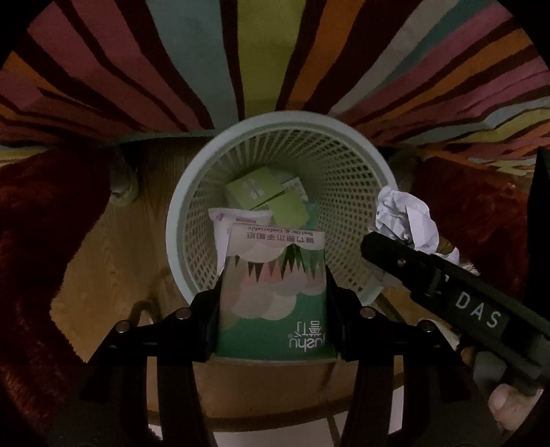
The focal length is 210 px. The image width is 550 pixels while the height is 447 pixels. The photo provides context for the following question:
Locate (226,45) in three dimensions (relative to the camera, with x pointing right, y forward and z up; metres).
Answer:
(-0.025, 0.079, 0.094)

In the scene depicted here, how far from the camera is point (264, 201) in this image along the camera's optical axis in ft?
1.098

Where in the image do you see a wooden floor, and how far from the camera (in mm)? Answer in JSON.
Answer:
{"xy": [110, 254], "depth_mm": 373}

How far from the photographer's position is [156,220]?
1.262ft

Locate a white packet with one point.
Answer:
[226,220]

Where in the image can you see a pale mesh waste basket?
[357,161]

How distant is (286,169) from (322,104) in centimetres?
21.0

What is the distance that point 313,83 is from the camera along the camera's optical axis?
0.126 meters

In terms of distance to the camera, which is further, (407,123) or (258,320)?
(407,123)

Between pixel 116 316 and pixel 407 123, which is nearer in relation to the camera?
pixel 407 123

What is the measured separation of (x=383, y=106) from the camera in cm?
14.8

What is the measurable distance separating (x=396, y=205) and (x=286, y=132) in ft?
0.428

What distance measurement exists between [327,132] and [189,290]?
20.2 cm

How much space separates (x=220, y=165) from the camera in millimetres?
201

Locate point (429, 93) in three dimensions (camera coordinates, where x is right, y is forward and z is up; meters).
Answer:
(0.119, 0.106, 0.100)

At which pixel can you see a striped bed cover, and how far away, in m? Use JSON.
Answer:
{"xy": [206, 61], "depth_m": 0.091}

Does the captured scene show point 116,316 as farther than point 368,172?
Yes

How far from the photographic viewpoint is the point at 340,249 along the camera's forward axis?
30.9cm

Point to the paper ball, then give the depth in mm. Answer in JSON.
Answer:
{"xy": [406, 220], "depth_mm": 105}

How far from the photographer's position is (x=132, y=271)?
39.3cm

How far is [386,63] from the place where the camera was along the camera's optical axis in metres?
0.086

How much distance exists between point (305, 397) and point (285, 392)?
10.2 centimetres
